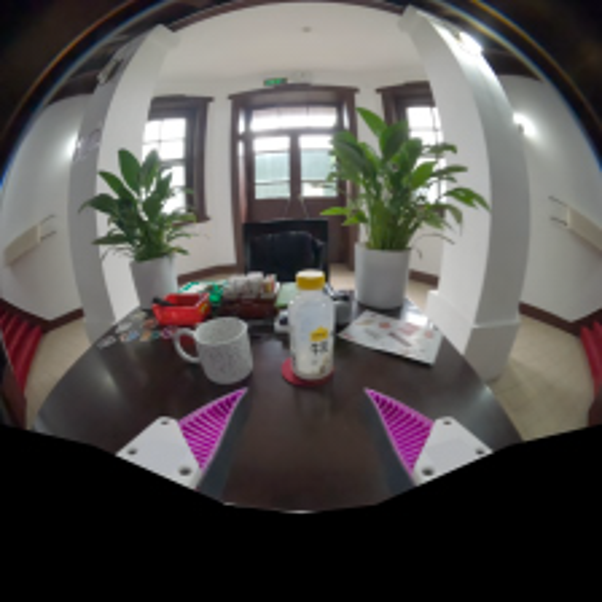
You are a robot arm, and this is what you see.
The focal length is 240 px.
Q: Which direction, right or left, would a robot push the bottle to get it to the white mug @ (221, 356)?
A: left
Q: quick one: does the leafy green plant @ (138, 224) move right or left to get to the bottle?
A: right
Q: In camera terms, the target is the leafy green plant @ (138, 224): what left/right, up/down and forward/back move should the yellow cap @ (307, 278) make to get there? Measure in cm. Positive means left and down and forward.
A: +46.6, -18.4, +20.6
Q: Is the gripper opening of 10cm too narrow to fit around the bottle? Reply YES or NO.
A: NO.
Q: Which way does the leafy green plant need to move relative to the camera to reach the bottle, farther or closer?
A: closer
Q: relative to the leafy green plant, is the white mug down or up in the photo
A: down
Q: Answer farther or closer: relative to the camera, which way must the leafy green plant move to reach the white mug?
A: closer
